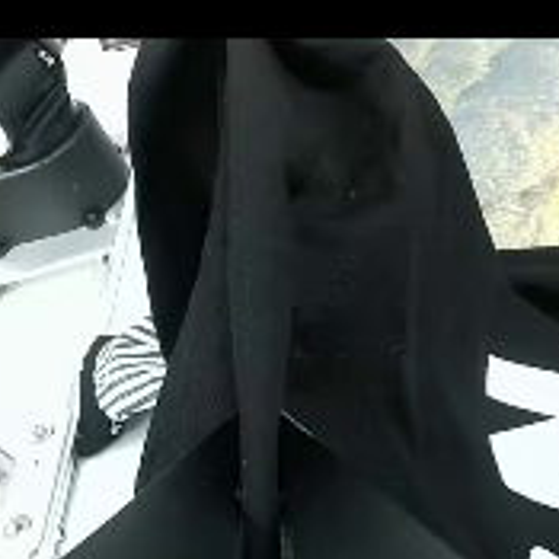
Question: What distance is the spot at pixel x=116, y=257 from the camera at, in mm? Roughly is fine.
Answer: The camera is 620 millimetres from the spot at pixel x=116, y=257.

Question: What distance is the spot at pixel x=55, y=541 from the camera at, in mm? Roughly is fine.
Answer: 444 millimetres.

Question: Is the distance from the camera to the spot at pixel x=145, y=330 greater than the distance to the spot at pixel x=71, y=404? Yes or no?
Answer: No

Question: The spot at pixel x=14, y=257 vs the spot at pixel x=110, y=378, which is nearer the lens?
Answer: Should be the spot at pixel x=110, y=378.

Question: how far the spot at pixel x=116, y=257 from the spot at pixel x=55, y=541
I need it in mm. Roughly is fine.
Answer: Looks like 254 millimetres.

